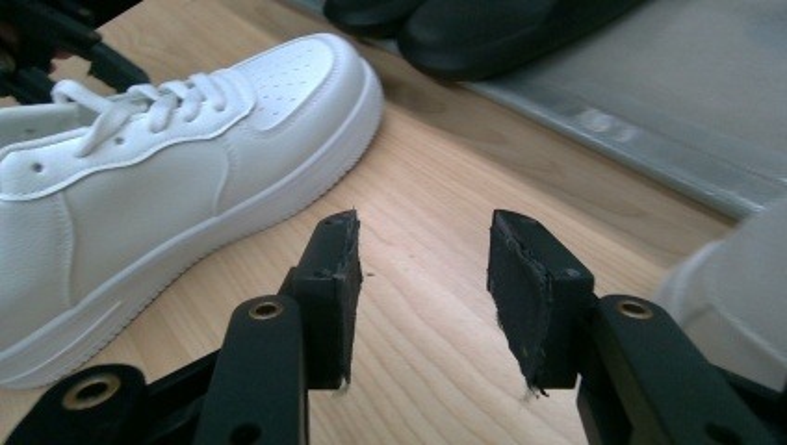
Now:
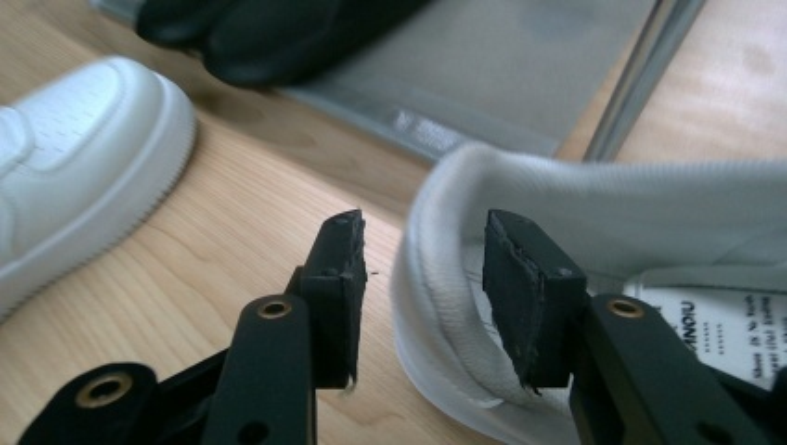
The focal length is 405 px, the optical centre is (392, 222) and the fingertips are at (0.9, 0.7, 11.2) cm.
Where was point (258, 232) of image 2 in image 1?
[447, 223]
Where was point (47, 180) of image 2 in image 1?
[261, 140]
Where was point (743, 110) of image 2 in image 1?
out of view
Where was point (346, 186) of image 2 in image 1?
[546, 189]
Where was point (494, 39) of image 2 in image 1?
[718, 53]
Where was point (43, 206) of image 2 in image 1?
[253, 166]
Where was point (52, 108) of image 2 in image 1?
[270, 73]
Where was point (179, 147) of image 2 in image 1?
[368, 128]
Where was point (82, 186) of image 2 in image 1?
[288, 151]
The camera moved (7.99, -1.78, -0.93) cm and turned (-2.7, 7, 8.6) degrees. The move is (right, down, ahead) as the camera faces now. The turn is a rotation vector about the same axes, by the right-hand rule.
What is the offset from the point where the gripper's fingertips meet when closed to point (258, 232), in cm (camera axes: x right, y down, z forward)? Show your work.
Match in image 1: (447, 223)
Lens distortion: small
With the camera's turn undone = (447, 223) rotated by (2.7, -7, -8.6) degrees = (396, 200)
Disparity in x = 396 − 258 = 138 px
Pixels from centre = 396 − 392 = 4 px
Depth = (focal length × move right − pixels from centre × move ahead) / disparity = (405 × 7.99 − 4 × (-0.93)) / 138 = (3235.95 − (-3.72)) / 138 = 3239.67 / 138 = 23.5 cm
Right of the camera = (x − centre x) × depth / focal length = (258 − 392) × 23.5 / 405 = -7.8 cm
Down from the camera = (y − centre y) × depth / focal length = (232 − 222) × 23.5 / 405 = 0.6 cm
Offset = (right, down, depth) − fingertips = (-7.8, 0.6, 23.5) − (0.9, 0.7, 11.2) = (-8.7, -0.1, 12.3) cm
Between the fingers? no
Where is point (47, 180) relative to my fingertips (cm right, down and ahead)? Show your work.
Match in image 1: (261, 140)
Lens distortion: small
With the camera's turn undone = (261, 140) rotated by (2.7, -7, -8.6) degrees = (189, 141)
Disparity in x = 189 − 47 = 142 px
Pixels from centre = 189 − 392 = -203 px
Depth = (focal length × move right − pixels from centre × move ahead) / disparity = (405 × 7.99 − (-203) × (-0.93)) / 142 = (3235.95 − 188.79) / 142 = 3047.16 / 142 = 21.5 cm
Right of the camera ≈ -18.5 cm
Down from the camera ≈ -2.2 cm
Offset = (right, down, depth) − fingertips = (-18.5, -2.2, 21.5) − (0.9, 0.7, 11.2) = (-19.4, -2.9, 10.3) cm
Between the fingers? no
